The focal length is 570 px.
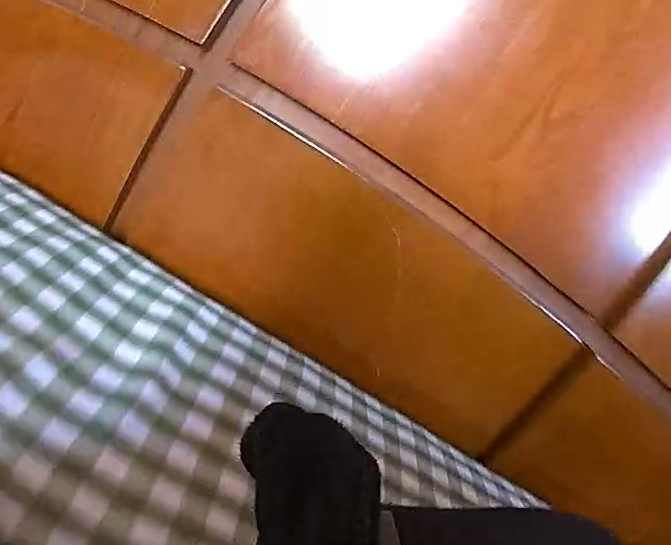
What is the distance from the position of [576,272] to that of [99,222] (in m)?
0.389

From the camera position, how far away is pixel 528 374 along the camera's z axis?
465 millimetres

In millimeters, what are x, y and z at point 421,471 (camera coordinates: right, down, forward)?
(62, 142, 386)

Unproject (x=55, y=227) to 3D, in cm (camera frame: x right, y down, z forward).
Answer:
(-19.7, -3.8, 36.7)

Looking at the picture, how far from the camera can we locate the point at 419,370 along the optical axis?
1.532 feet

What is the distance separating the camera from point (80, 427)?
23.4cm

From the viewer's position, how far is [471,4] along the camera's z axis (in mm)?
378

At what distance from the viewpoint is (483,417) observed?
476 mm

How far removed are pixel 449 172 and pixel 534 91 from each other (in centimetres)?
9.3

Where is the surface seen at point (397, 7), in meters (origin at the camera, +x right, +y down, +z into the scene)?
(0.045, -0.196, 0.383)

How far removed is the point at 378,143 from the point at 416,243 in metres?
0.083

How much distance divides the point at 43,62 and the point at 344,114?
248mm

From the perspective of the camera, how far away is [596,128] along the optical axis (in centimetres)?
40.0

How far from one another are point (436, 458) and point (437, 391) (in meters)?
0.069

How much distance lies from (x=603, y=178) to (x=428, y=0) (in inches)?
7.50

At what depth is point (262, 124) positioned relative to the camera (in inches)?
16.37

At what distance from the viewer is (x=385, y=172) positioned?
1.392 ft

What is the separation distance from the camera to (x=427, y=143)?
414 millimetres
